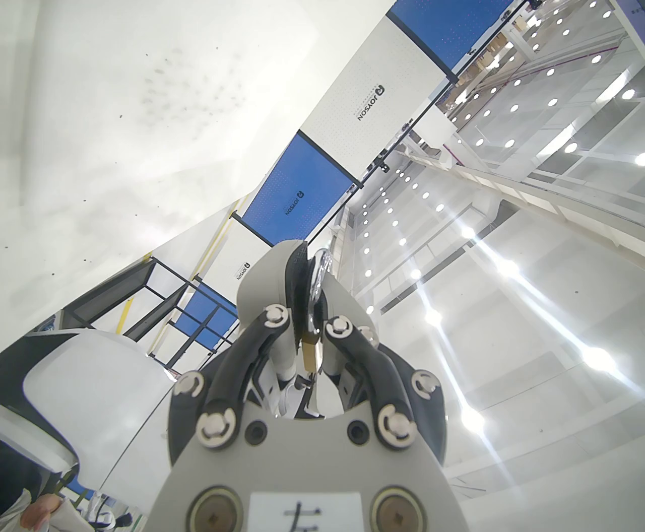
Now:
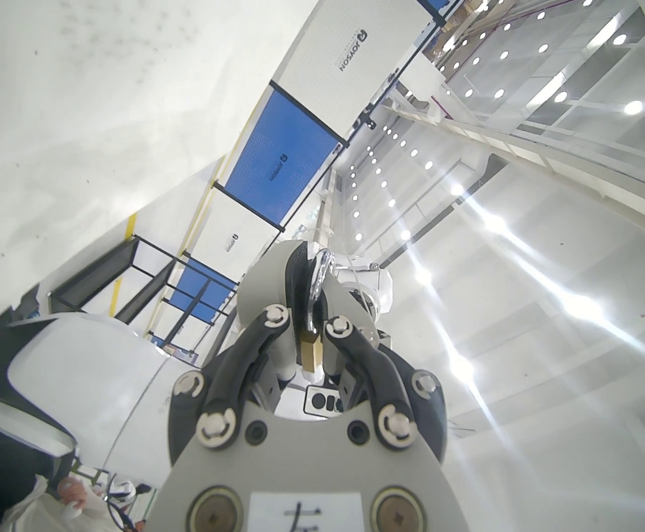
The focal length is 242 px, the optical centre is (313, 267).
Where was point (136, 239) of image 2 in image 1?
[153, 261]
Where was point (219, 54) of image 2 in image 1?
[259, 115]
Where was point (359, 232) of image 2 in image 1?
[369, 268]
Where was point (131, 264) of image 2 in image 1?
[145, 284]
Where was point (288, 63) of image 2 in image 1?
[311, 111]
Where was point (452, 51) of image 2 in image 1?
[464, 104]
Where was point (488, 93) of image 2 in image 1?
[498, 143]
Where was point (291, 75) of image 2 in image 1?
[313, 122]
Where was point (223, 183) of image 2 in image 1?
[241, 214]
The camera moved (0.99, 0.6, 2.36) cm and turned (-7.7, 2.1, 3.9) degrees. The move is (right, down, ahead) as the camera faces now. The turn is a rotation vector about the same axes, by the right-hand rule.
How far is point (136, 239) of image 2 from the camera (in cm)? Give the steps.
In image 1: (153, 261)
Lens distortion: small
Corrected for the turn = (153, 261) rotated by (7.7, -2.1, -3.9) degrees = (137, 239)
Shift in x = 137 - 136 = 1 px, too small to triangulate
Depth ≈ 224.3 cm
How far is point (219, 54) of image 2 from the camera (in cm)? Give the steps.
In image 1: (259, 115)
Lens distortion: too large to triangulate
Depth ≈ 28.3 cm
